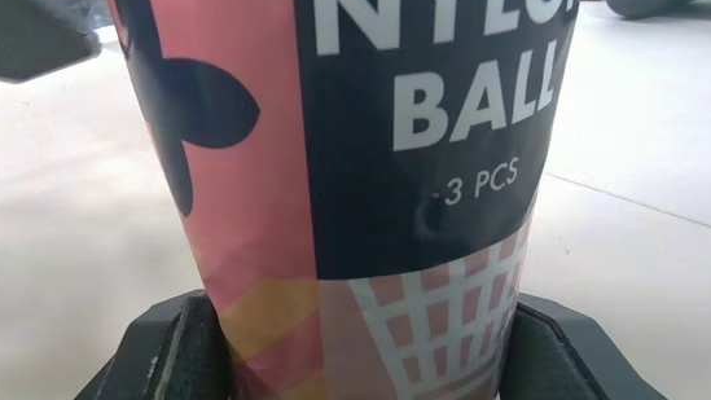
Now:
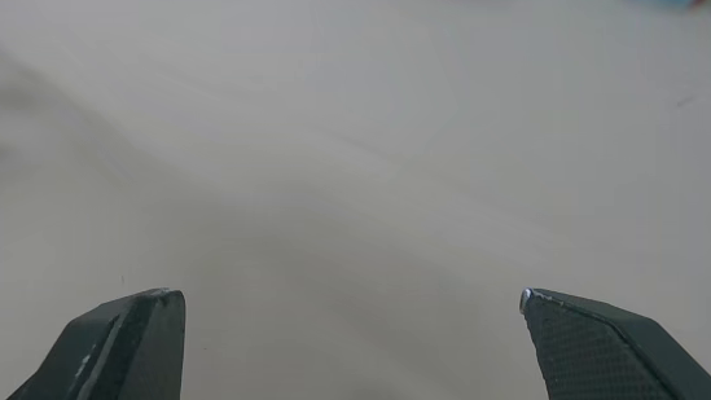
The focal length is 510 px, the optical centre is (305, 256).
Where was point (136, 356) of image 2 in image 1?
on the gripper
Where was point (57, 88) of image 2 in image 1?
hidden
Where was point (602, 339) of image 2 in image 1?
on the gripper
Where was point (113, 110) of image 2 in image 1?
hidden
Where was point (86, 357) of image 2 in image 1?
on the gripper
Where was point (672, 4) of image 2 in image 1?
out of view
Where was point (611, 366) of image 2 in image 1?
on the gripper
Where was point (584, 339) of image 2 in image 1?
on the gripper
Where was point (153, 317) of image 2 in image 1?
on the gripper
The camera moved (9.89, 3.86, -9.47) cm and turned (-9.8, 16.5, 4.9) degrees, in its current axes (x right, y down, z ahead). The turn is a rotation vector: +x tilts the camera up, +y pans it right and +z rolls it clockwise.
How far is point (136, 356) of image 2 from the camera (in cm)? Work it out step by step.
Same point in image 1: it moves with the camera, so can't triangulate
Depth ≈ 7.0 cm
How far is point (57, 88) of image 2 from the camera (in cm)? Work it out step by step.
Same point in image 1: hidden, so can't triangulate
Depth ≈ 29.6 cm
